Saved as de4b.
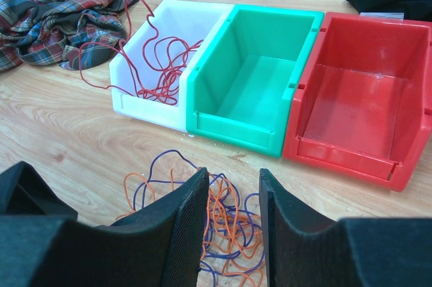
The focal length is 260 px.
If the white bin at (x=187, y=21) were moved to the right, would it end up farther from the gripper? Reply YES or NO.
NO
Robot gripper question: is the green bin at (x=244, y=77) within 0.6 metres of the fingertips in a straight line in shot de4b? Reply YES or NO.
YES
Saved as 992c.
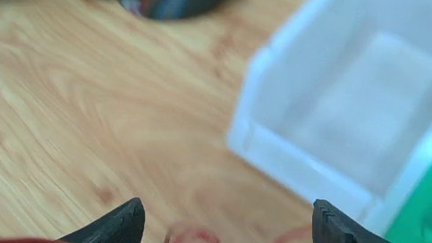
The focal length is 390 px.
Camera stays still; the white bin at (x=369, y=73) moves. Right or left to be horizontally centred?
left
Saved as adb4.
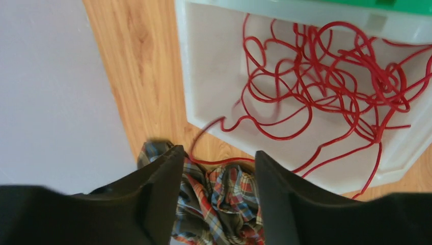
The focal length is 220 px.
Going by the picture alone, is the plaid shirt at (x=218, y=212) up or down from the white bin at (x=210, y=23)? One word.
down
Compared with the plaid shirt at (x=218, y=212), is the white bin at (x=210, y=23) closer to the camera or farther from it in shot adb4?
closer
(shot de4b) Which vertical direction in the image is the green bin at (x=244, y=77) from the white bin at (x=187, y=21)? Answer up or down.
down
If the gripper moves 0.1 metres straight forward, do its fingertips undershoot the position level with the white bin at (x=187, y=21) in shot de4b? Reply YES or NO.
YES
